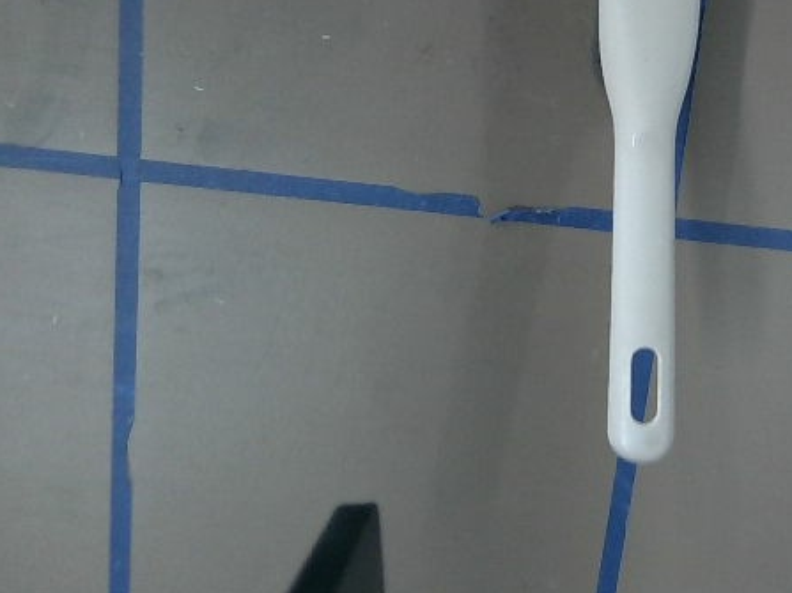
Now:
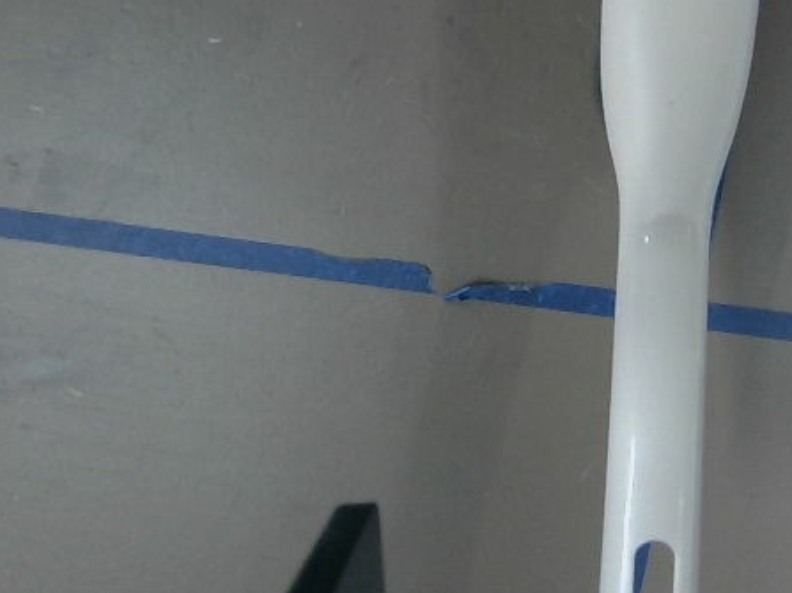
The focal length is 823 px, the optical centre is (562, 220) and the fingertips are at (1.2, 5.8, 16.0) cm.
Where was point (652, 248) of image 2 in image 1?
[637, 154]
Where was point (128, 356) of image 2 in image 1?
[258, 272]
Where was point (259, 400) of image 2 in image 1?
[354, 303]
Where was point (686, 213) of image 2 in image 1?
[659, 131]
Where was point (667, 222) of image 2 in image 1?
[646, 137]
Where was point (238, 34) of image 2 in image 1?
[343, 32]
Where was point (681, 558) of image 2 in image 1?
[662, 359]
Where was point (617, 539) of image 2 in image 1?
[619, 350]
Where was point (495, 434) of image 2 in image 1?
[527, 323]
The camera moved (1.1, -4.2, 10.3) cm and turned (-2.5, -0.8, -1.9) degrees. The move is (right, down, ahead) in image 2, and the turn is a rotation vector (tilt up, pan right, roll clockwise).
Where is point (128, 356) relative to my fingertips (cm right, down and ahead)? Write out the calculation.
Same point in image 1: (258, 272)
Lens distortion: small
Without the rotation = (258, 272) rotated by (2.5, 0.8, 1.9) degrees = (270, 226)
Disparity in x = 270 - 128 = 142 px
Pixels from centre = 270 - 562 = -292 px
Depth = (focal length · move right - pixels from centre · move ahead) / disparity = (823 · 1.1 - (-292) · 10.3) / 142 = (905.3 - (-3007.6)) / 142 = 3912.9 / 142 = 27.6 cm
Right of the camera = (x - centre x) · depth / focal length = (128 - 562) · 27.6 / 823 = -14.6 cm
Down from the camera = (y - centre y) · depth / focal length = (356 - 220) · 27.6 / 823 = 4.6 cm
From the fingertips = (right, down, depth) - fingertips = (-14.6, 4.6, 27.6) - (1.2, 5.8, 16.0) = (-15.8, -1.2, 11.6) cm
Between the fingers? no
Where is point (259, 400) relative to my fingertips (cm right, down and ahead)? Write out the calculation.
Same point in image 1: (354, 303)
Lens distortion: small
Without the rotation = (354, 303) rotated by (2.5, 0.8, 1.9) degrees = (365, 260)
Disparity in y = 260 - 400 = -140 px
Pixels from centre = 260 - 220 = 40 px
Depth = (focal length · move down - pixels from centre · move ahead) / disparity = (823 · (-4.2) - 40 · 10.3) / (-140) = (-3456.6 - 412) / (-140) = -3868.6 / (-140) = 27.6 cm
Right of the camera = (x - centre x) · depth / focal length = (259 - 562) · 27.6 / 823 = -10.2 cm
Down from the camera = (y - centre y) · depth / focal length = (400 - 220) · 27.6 / 823 = 6.0 cm
From the fingertips = (right, down, depth) - fingertips = (-10.2, 6.0, 27.6) - (1.2, 5.8, 16.0) = (-11.4, 0.2, 11.6) cm
Between the fingers? no
